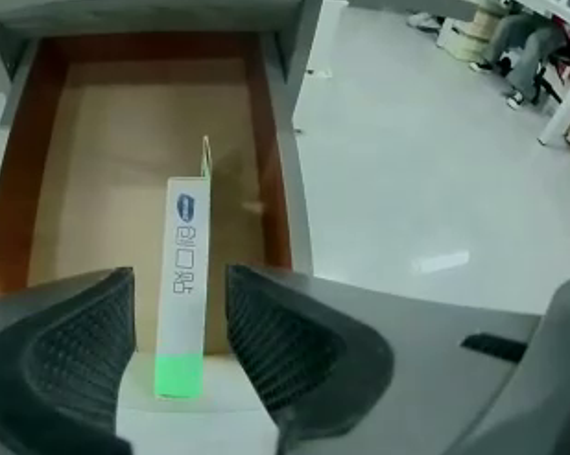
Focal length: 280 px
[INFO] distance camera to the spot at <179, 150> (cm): 18.7
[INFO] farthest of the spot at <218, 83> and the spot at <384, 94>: spot at <384, 94>
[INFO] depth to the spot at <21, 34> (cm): 10.0
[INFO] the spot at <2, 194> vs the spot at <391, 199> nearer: spot at <2, 194>
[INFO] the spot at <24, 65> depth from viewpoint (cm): 11.0
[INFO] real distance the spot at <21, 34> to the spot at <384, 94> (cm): 166.4
